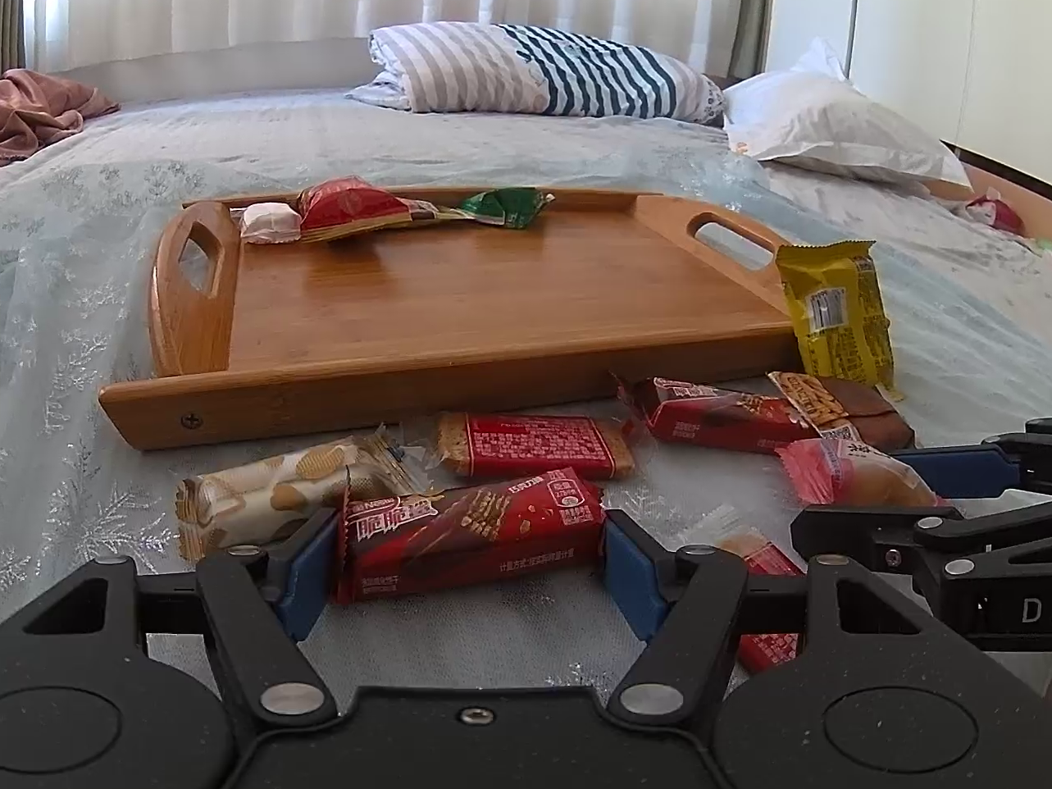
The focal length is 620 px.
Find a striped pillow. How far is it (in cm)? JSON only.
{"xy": [436, 66], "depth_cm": 112.3}
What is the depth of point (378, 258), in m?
0.34
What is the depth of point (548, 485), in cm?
15.5
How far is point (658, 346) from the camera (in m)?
0.23
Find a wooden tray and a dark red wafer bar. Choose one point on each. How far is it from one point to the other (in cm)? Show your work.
Wooden tray: at (390, 325), depth ≈ 27.0 cm
Dark red wafer bar: at (418, 543), depth ≈ 14.0 cm
Gap in the image plane ≈ 6.7 cm
Depth gap = 27.0 - 14.0 = 13.0 cm
Straight-line distance = √(gap in the image plane² + depth gap²) = √(6.7² + 13.0²) = 14.6 cm
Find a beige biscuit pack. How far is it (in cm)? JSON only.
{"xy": [267, 499], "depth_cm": 15.1}
